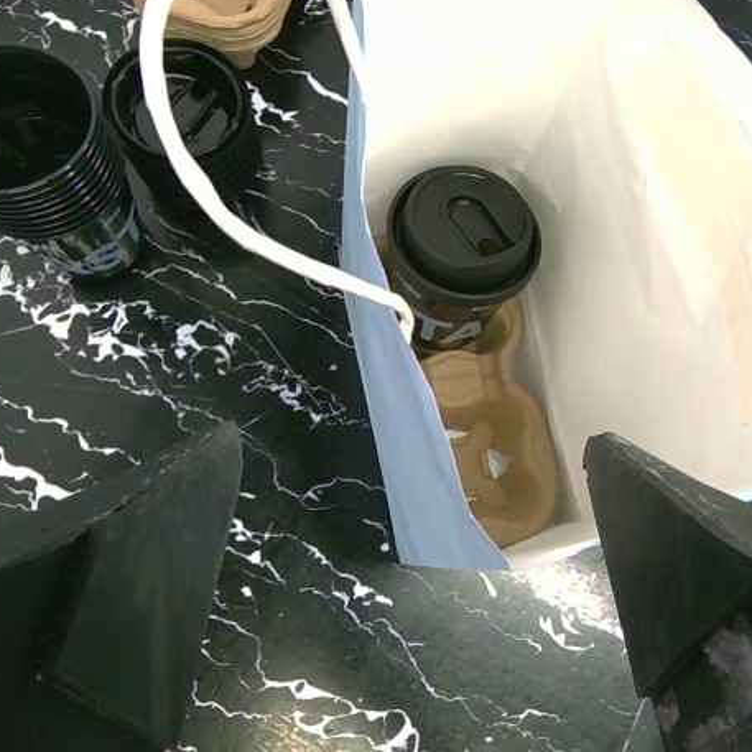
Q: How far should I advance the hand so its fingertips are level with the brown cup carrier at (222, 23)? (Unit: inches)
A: 14.8 in.
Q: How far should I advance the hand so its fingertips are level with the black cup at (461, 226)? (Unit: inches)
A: 8.0 in.
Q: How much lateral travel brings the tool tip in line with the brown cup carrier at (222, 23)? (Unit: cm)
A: Left 13.9 cm.
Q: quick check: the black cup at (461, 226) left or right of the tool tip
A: Right.
